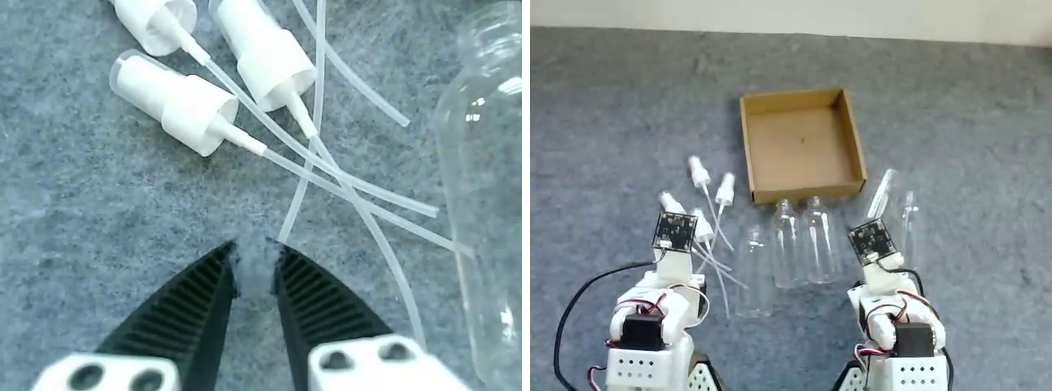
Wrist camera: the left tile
distance from pixel (160, 301) to the bottle at (481, 162) is roughly 12 centimetres
The bottle at (481, 162) sits 13 centimetres from the camera.
Measured from the camera, the closer of pixel (225, 79) and pixel (160, 301) is pixel (160, 301).
Taking pixel (100, 360) as the reference, pixel (58, 161) is farther away by 7 centimetres.
The nearer to the camera, of pixel (13, 27) and pixel (308, 312), is pixel (308, 312).
The picture puts pixel (92, 147) at a depth of 14 centimetres.
